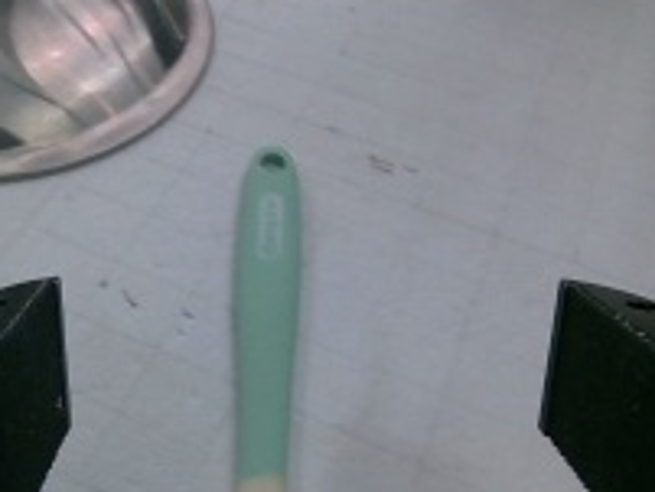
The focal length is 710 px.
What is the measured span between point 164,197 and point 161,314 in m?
0.04

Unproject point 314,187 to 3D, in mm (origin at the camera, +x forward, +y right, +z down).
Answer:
(223, -5, -18)

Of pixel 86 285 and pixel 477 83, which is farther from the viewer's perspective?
pixel 477 83

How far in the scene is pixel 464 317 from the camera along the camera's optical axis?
0.20 metres

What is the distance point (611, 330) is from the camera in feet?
0.31

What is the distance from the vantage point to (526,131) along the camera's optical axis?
253 mm

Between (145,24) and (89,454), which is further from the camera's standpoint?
(145,24)

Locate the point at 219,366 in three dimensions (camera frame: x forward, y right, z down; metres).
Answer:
(0.179, -0.028, 0.031)

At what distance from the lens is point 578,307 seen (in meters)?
0.10

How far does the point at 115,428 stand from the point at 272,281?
0.06 m

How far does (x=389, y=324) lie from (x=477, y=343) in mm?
24

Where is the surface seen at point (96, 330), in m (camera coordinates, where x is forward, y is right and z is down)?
(0.179, -0.061, 0.022)

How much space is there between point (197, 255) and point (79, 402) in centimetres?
5.4

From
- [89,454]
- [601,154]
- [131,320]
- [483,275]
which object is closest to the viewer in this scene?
[89,454]

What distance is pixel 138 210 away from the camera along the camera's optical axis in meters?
0.21

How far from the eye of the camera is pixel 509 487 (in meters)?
0.17

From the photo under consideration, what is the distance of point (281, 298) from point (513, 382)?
6.4 centimetres

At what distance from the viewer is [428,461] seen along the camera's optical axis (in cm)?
17.2

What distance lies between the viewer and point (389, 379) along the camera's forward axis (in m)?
0.18

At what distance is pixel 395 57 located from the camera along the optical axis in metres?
0.27

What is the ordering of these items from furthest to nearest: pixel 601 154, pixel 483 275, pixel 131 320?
pixel 601 154, pixel 483 275, pixel 131 320

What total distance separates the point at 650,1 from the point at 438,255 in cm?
17.6

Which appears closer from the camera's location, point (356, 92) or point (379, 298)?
point (379, 298)
